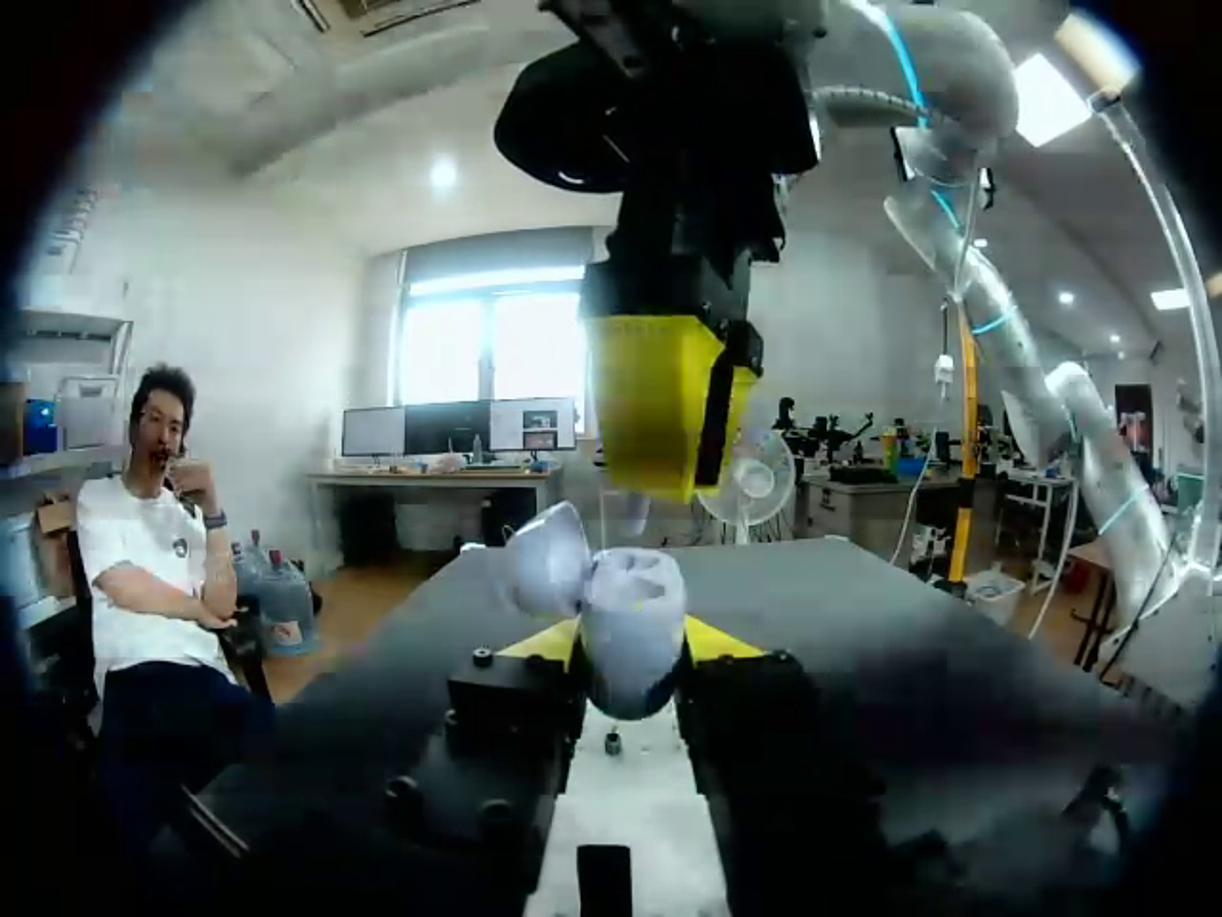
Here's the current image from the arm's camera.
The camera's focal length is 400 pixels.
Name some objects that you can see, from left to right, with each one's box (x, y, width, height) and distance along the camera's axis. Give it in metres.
white desk: [307, 468, 254, 88], 2.124 m
computer monitor: [342, 407, 63, 50], 2.384 m
computer monitor: [403, 401, 88, 54], 2.408 m
computer monitor: [489, 399, 88, 52], 2.442 m
white electric fan: [697, 430, 99, 114], 1.097 m

